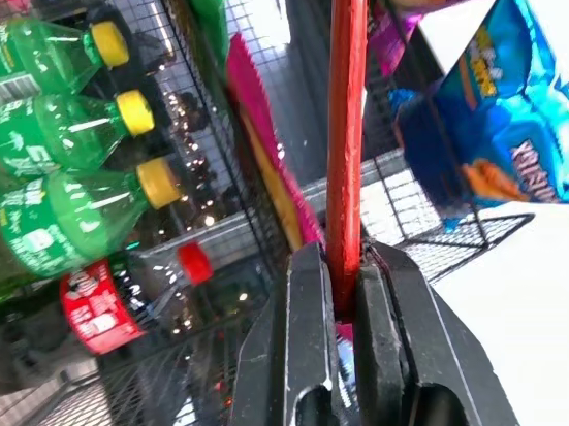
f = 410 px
nearest pick (the surface at (382, 368), the surface at (437, 127)) = surface at (382, 368)
depth reading for the surface at (397, 293) (inches) = 2.8
measured depth of the surface at (383, 294) (inches) = 2.9
farther one between the surface at (116, 138) and the surface at (312, 330) = surface at (116, 138)
the surface at (54, 168) observed depth (inches) = 10.4
